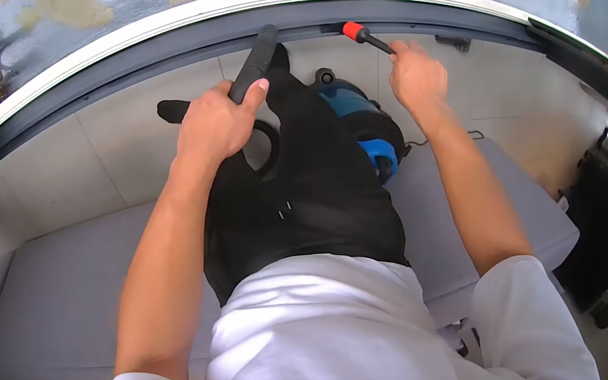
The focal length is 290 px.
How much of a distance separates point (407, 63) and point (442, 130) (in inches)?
4.36

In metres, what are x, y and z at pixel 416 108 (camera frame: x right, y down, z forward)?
(0.155, -0.115, 0.367)

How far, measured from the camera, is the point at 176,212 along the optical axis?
0.260 meters

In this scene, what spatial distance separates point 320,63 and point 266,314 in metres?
0.974

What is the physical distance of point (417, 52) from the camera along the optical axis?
0.365 m

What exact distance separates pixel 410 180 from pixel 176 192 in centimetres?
82.0

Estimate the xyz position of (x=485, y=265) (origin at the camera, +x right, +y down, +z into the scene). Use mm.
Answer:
(219, 81, 287)

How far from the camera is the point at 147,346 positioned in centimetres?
21.7

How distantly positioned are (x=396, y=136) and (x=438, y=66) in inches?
20.86

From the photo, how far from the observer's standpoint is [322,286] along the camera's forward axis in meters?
0.278

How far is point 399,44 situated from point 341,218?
0.284 meters

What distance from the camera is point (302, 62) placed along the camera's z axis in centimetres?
100.0

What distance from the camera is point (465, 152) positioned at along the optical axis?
326mm

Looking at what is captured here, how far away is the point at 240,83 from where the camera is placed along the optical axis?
0.352 m

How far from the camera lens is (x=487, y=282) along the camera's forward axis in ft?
0.799

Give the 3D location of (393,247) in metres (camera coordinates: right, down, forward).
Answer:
(0.134, 0.083, 0.411)

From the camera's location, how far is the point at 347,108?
90.5cm
